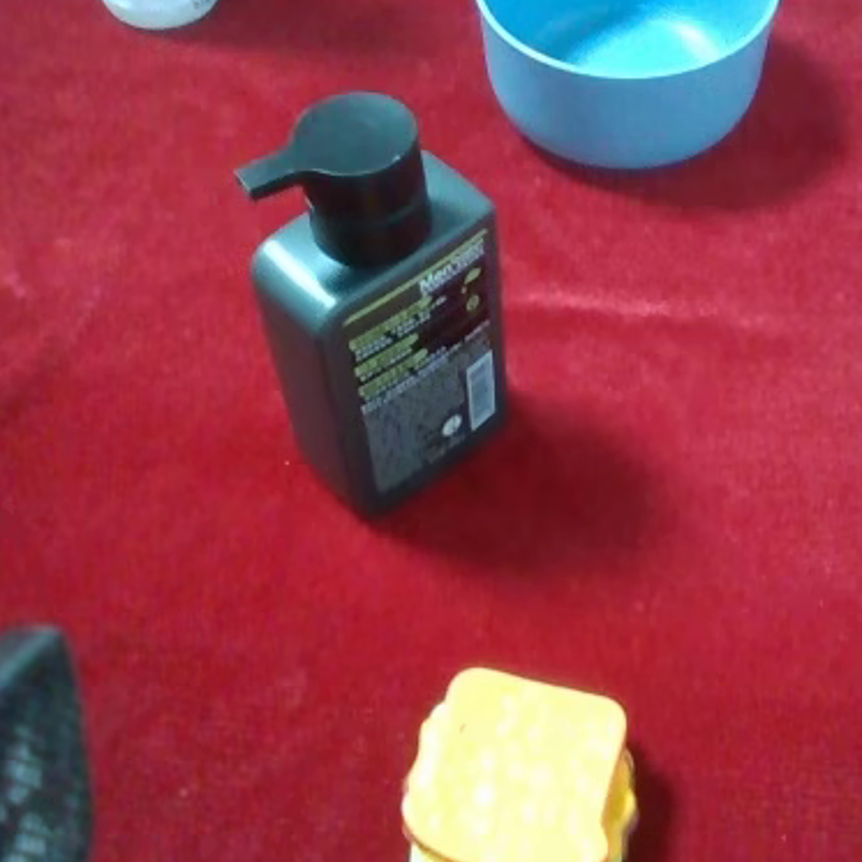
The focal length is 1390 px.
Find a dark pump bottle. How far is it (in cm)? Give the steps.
Pixel: (377, 285)
Edge pixels: (263, 326), (497, 270)
Span in the image = √((497 − 263)² + (326 − 270)²) = 241 px
Real span ≈ 6.7 cm
Distance from the camera = focal length × real span ÷ span in the image = 1390 × 6.7 ÷ 241 = 38.6 cm
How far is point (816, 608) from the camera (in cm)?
41.4
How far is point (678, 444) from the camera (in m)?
0.452
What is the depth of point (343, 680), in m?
0.402
